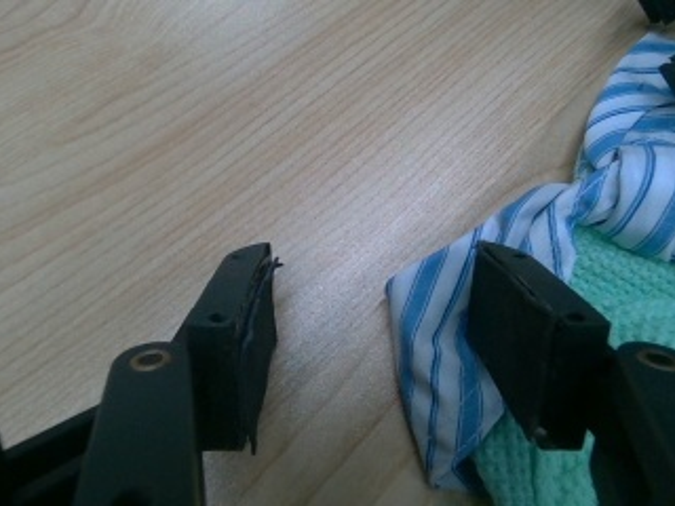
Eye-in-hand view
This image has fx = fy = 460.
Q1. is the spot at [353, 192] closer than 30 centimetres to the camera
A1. Yep.

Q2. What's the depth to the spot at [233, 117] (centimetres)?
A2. 13.0 centimetres, roughly.

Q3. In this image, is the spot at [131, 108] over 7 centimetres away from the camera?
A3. Yep.

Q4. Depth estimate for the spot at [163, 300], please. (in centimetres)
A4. Roughly 11.1 centimetres from the viewpoint.

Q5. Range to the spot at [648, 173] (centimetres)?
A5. Its depth is about 10.2 centimetres.

